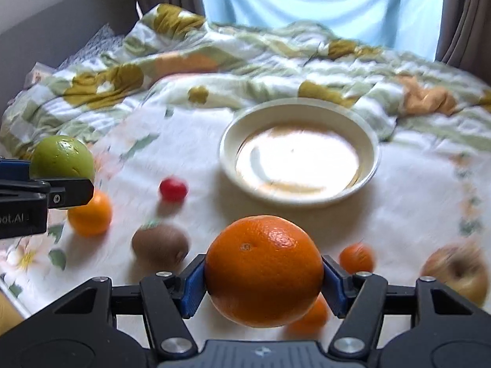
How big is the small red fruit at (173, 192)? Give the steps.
Actual size ≈ 3.0 cm
Edge pixels: (173, 176), (173, 202)
Apparent size = 202 − 176 = 26 px
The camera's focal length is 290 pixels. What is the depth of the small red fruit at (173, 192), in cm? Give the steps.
Distance = focal length × actual size / apparent size = 290 × 3.0 / 26 = 33.5 cm
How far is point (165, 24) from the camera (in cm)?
101.2
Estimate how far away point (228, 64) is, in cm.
92.9
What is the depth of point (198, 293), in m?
0.108
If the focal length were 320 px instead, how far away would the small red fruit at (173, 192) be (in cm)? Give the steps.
Distance = focal length × actual size / apparent size = 320 × 3.0 / 26 = 36.9 cm
